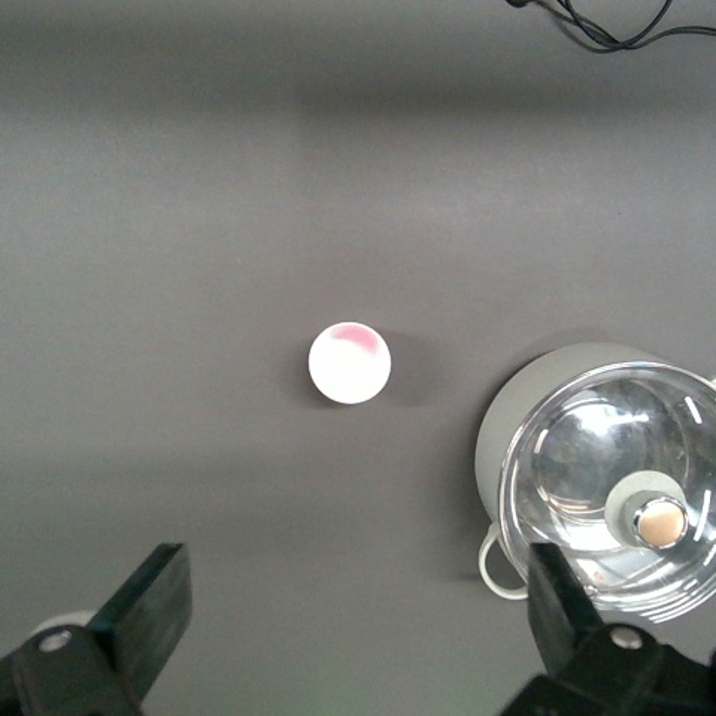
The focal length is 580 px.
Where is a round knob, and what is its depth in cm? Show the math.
Pixel: (661, 518)
Edge pixels: (634, 522), (686, 522)
Size in the image = 686 - 634 = 52 px
Actual size ≈ 4.1 cm
Distance = focal length * actual size / size in the image = 580 * 4.1 / 52 = 45.7 cm
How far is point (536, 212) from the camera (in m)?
0.605
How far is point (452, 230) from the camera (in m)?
0.607
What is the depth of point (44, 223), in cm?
59.8
